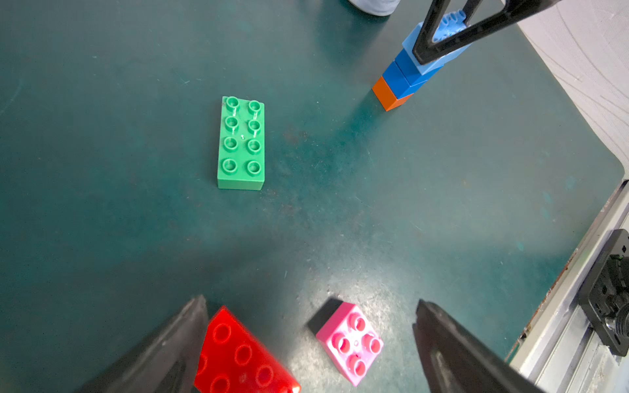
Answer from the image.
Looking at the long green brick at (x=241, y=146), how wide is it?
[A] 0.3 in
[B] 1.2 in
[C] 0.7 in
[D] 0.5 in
[B]
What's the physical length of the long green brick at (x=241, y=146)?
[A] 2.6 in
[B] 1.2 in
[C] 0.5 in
[A]
